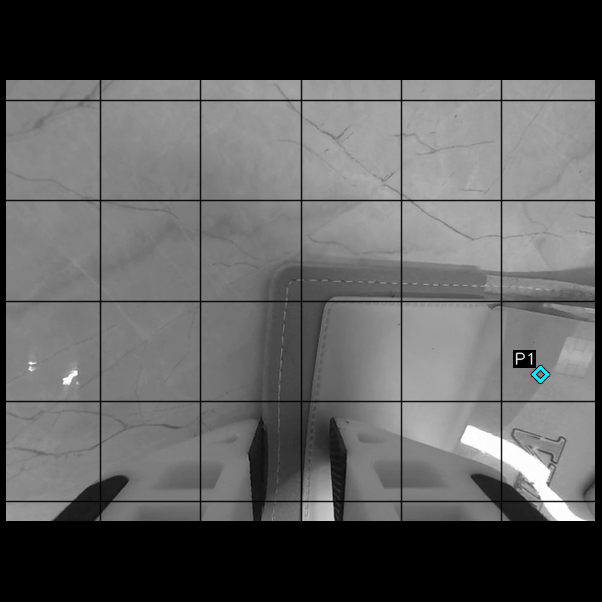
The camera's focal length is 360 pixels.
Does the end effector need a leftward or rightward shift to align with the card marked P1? Right
